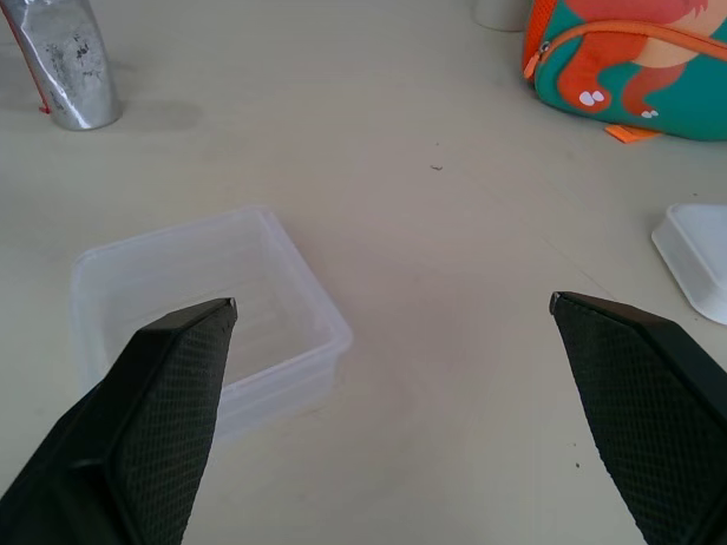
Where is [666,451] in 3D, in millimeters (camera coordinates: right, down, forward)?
(44, 26, 67)

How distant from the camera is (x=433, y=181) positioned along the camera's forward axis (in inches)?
14.15

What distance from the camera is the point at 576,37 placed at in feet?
1.364

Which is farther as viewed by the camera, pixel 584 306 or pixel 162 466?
pixel 584 306

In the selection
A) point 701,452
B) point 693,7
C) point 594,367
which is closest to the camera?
point 701,452

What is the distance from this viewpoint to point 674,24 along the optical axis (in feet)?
1.283

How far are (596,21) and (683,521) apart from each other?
1.513ft

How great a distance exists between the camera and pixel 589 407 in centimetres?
8.9

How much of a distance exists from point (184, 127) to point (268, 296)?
20.1 centimetres

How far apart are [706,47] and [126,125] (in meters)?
0.485

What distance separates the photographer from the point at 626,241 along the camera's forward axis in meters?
0.330

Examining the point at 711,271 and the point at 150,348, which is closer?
the point at 150,348

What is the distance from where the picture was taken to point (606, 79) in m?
0.416

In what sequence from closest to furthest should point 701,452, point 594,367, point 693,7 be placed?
point 701,452 < point 594,367 < point 693,7

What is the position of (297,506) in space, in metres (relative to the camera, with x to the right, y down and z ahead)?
(-0.025, 0.091, 0.181)

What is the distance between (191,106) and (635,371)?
0.413m

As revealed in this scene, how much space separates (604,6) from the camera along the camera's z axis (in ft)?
1.323

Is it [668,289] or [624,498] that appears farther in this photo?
[668,289]

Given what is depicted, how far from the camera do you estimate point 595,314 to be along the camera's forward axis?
0.287 feet

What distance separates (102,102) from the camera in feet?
1.186

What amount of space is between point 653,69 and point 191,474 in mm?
482

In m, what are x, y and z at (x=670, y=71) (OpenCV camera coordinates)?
(0.268, -0.175, 0.402)

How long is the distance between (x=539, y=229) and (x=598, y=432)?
0.267 metres
